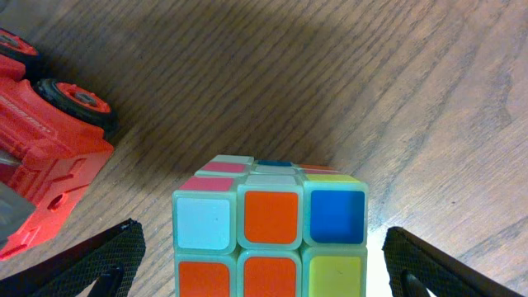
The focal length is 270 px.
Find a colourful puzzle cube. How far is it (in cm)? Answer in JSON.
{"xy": [334, 266], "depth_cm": 7.5}
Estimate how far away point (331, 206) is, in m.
0.075
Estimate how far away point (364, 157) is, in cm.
12.8
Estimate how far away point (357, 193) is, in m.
0.074
